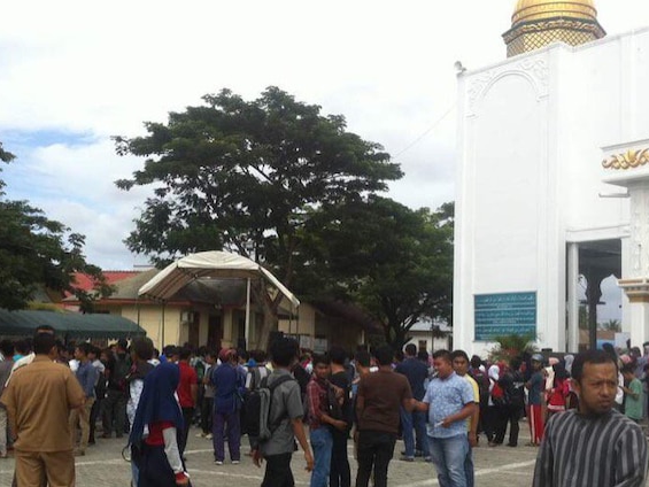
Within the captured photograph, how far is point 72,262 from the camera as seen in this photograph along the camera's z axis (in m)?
22.9

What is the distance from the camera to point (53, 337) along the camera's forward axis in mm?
7041

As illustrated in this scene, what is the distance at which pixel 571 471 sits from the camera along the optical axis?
152 inches

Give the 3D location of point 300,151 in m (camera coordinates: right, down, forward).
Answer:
(-0.80, -3.04, 29.48)

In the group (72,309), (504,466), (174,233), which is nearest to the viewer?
(504,466)

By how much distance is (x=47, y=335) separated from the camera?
7000 millimetres

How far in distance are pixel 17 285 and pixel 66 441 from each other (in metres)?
15.4

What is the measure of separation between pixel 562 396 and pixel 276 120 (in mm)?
17408

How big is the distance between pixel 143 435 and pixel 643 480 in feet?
12.3

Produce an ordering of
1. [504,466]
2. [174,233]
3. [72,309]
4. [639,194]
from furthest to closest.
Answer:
1. [72,309]
2. [174,233]
3. [639,194]
4. [504,466]

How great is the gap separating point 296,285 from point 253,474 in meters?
17.9

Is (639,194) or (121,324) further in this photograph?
(121,324)

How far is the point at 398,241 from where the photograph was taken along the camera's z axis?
30328 mm

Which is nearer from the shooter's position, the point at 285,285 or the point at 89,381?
the point at 89,381

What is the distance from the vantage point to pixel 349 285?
3287cm

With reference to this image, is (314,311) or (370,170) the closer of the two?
(370,170)

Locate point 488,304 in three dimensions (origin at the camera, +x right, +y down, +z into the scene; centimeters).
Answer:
(517, 194, 2878)

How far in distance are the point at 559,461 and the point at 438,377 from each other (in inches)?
195

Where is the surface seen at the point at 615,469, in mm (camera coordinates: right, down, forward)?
(1180, 919, 3755)

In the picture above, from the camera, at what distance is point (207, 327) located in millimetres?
35579

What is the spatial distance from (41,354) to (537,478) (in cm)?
434

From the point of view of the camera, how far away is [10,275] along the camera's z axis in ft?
67.5

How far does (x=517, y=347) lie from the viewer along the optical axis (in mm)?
25055
